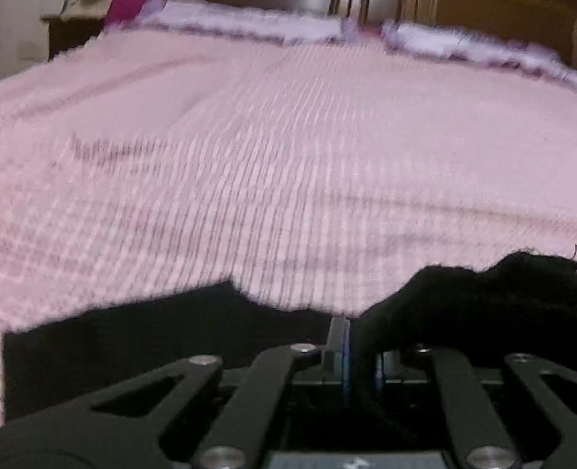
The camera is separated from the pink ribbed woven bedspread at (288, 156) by 17.4 in.
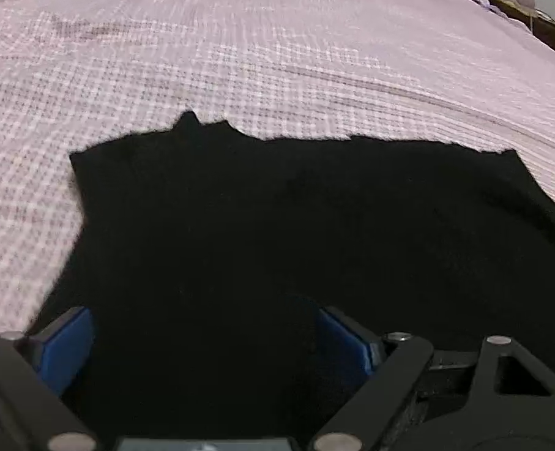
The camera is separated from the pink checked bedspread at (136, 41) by 18.3 in.
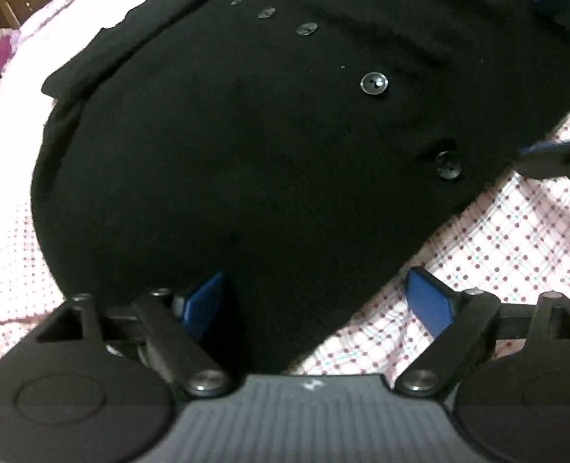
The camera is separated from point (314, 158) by 5.9 in.
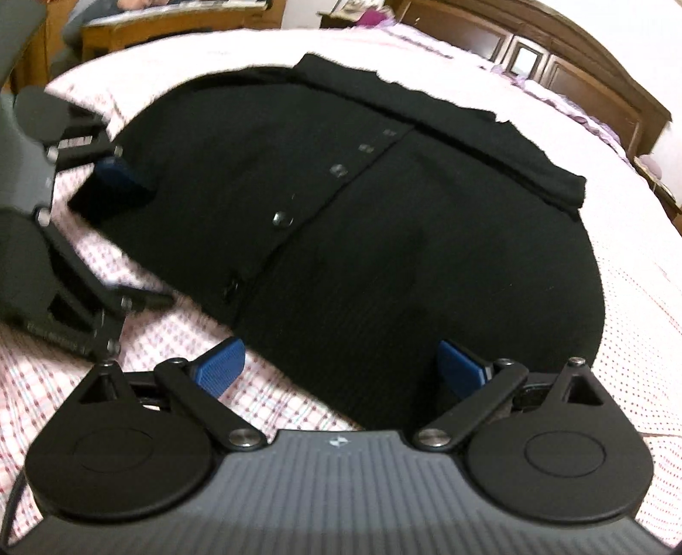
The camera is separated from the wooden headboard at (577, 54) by 48.9 in.
